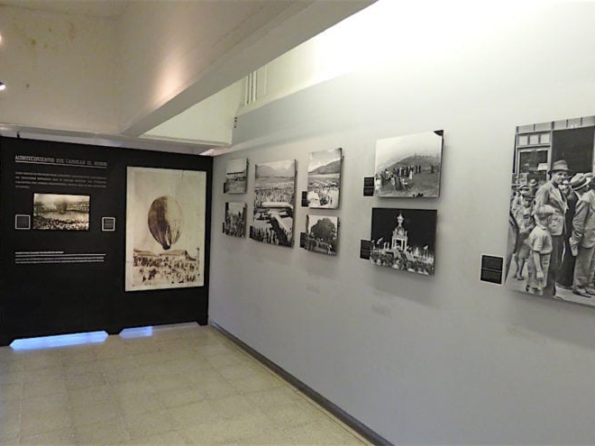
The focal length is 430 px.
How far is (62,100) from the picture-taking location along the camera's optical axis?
15.3 ft

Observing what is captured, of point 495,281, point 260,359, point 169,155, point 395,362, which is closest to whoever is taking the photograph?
point 495,281

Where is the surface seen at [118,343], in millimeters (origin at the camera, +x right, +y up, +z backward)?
(-2243, -1514, -5310)

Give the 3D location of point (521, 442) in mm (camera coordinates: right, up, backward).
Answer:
(1177, -1157, -2301)

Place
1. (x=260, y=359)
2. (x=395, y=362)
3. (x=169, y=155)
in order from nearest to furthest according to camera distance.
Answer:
(x=395, y=362)
(x=260, y=359)
(x=169, y=155)

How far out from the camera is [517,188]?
7.54 feet

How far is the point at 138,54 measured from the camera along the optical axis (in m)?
4.03

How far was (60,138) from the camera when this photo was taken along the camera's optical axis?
5132mm

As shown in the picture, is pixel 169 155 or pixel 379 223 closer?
pixel 379 223

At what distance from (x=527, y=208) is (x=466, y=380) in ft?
3.55

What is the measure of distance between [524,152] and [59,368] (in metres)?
4.65

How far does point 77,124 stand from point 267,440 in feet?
12.6

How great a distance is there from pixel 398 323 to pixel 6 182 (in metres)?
4.71

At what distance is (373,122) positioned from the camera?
10.8ft

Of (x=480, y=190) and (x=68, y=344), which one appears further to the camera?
(x=68, y=344)

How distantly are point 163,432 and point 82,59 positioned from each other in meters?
3.98

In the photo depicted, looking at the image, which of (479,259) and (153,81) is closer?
(479,259)

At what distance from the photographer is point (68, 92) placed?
4694 mm

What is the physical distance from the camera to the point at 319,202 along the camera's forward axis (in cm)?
382

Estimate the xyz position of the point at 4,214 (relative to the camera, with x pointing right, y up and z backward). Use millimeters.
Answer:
(-3474, 96, -4971)

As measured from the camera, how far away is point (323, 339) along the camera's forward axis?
3.81m

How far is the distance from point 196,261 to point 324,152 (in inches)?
124

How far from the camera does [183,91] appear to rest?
2862mm
